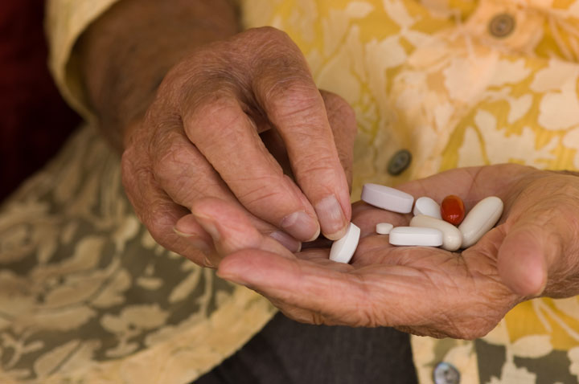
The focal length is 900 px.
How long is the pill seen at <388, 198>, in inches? My estimate is 0.7 in.
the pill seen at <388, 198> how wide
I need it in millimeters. It measures about 8 mm.
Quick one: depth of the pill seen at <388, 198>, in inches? About 12.3 in.
